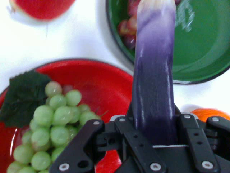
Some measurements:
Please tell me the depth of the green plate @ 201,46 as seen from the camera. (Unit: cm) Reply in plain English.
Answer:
34.9 cm or so.
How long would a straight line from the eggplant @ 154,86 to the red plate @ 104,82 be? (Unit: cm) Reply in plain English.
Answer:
About 16.6 cm apart.
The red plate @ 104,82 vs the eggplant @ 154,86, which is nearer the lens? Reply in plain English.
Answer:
The eggplant, it seems.
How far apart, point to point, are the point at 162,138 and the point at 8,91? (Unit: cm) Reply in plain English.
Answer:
That's roughly 19.8 cm.
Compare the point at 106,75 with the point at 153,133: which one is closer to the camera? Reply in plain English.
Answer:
It's the point at 153,133.
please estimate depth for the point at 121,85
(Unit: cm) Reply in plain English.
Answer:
Looks like 30.9 cm.
